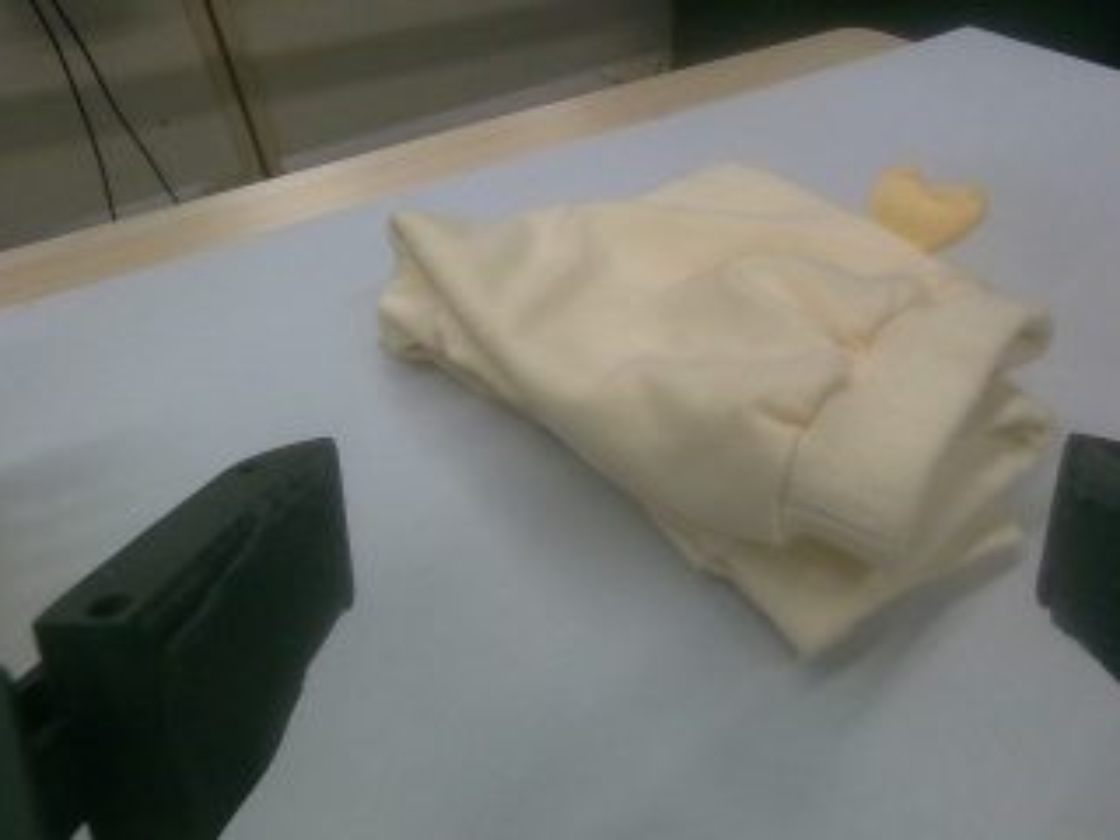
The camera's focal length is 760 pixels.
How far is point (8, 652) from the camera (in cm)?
19.1
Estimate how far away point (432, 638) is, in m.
0.192
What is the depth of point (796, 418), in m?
0.166
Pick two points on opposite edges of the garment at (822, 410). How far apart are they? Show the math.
True size ≈ 19.4 cm
Opposite edges: (551, 210), (1013, 552)
Size in pixels = sqrt((1013 - 551)^2 + (552 - 210)^2) = 575 px
